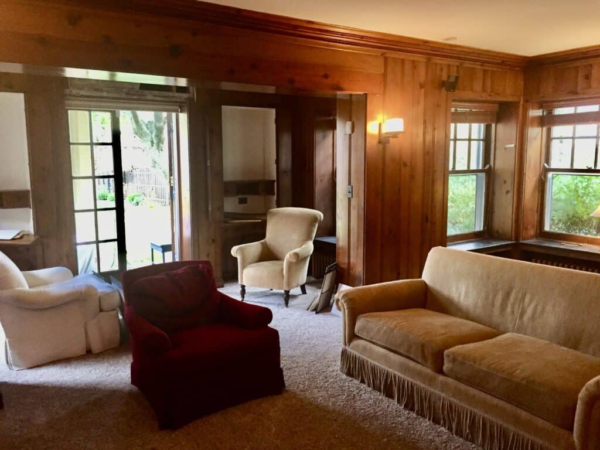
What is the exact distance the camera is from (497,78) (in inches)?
214

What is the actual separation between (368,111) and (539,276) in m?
2.20

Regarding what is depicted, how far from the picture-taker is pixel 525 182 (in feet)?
18.8

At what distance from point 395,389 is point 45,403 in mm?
2146

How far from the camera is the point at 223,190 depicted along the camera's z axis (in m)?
6.00

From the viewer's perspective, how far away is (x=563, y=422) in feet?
7.22

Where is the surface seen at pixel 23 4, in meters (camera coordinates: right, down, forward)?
(-1.66, -1.32, 3.01)

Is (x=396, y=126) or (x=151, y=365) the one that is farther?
(x=396, y=126)

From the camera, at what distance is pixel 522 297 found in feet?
10.0

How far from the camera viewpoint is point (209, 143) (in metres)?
5.49

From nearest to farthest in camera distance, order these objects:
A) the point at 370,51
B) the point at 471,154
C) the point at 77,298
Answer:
the point at 77,298
the point at 370,51
the point at 471,154

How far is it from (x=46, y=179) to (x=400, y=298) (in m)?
3.55

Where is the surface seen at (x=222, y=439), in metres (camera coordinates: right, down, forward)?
(-0.41, 1.14, 2.68)

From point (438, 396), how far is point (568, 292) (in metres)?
0.95

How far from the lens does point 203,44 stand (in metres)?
3.64

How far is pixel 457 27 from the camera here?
4.25m

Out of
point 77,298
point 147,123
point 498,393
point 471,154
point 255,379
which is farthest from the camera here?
point 147,123

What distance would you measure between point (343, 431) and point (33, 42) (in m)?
2.94

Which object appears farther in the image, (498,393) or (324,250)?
(324,250)

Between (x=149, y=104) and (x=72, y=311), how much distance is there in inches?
95.7

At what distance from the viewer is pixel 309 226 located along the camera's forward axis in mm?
5246

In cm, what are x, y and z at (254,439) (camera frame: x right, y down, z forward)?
(-24, 115, 268)

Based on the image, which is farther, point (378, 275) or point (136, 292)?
point (378, 275)
